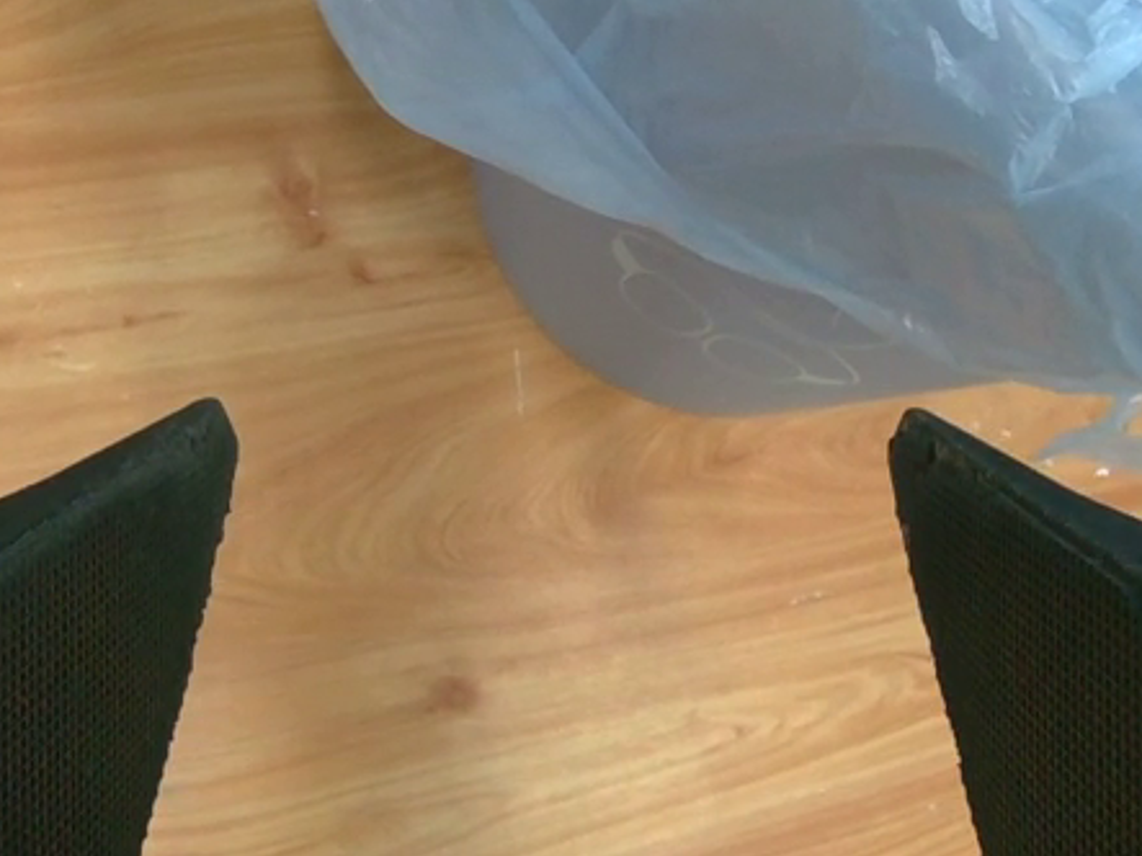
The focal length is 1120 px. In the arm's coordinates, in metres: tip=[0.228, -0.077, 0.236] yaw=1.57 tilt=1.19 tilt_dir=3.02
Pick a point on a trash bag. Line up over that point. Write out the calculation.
Trash bag: at (1058, 19)
Spot straight below the gripper: (363, 529)
Error right in the picture ≈ 0.048 m
Error up in the picture ≈ 0.042 m
Picture right, in the arm's axes = (cos(yaw), sin(yaw)) = (cos(1.57), sin(1.57)) = (0.001, 1.000)
Picture up, in the arm's axes = (-sin(yaw), cos(yaw)) = (-1.000, 0.001)
Move = error right × picture right + error up × picture up = 0.048 × (0.001, 1.000) + 0.042 × (-1.000, 0.001) = (-0.042, 0.048) m
Target = tip + move = (0.228, -0.077) + (-0.042, 0.048) = (0.186, -0.029) m
Distance to move = √((-0.042)² + 0.048²) = 0.064 m
Lined up before moving (within 0.02 m)? 0.064 ≥ 0.02, so no
